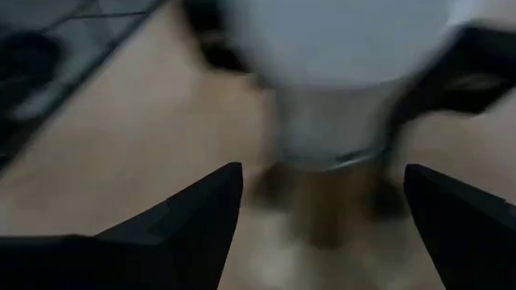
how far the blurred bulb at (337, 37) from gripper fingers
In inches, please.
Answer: 2.1 inches
